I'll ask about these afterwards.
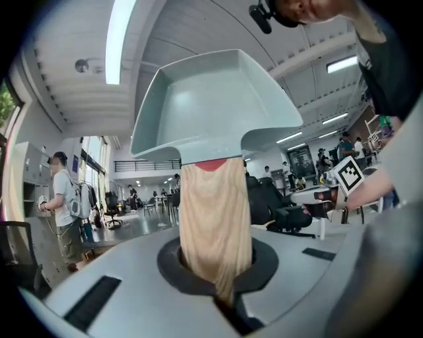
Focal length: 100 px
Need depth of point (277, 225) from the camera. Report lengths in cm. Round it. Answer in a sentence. From the viewpoint of this photo, point (277, 225) is 95 cm away.
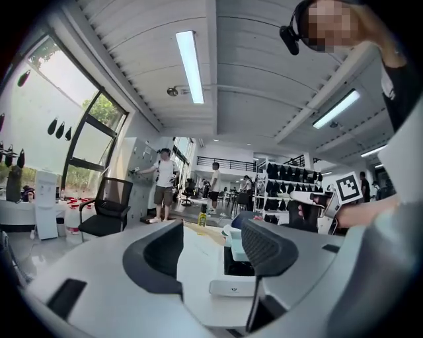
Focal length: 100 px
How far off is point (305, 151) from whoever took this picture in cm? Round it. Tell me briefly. Along the camera's viewing axis, point (305, 151) is 277 cm out.
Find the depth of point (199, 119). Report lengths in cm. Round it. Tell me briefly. Looking through the camera, point (199, 119) is about 265 cm away.
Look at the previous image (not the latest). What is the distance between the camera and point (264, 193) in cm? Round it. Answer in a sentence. Seen from the camera, point (264, 193) lies at a depth of 132 cm.
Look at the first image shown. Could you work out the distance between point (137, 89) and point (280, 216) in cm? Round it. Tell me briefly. As the crow flies, point (137, 89) to point (280, 216) is 282 cm.
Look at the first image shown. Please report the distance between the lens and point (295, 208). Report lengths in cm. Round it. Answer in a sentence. Seen from the camera, point (295, 208) lies at a depth of 88 cm.
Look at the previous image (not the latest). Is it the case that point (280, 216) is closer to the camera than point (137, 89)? Yes.
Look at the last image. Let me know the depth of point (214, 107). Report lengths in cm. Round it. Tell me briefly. The z-distance from the camera to point (214, 107) is 191 cm.
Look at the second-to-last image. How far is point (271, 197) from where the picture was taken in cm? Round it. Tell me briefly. Point (271, 197) is at a depth of 133 cm.
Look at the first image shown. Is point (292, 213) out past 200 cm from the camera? No.
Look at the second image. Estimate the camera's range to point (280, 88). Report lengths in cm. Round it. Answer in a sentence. From the look of it, point (280, 88) is 131 cm from the camera.
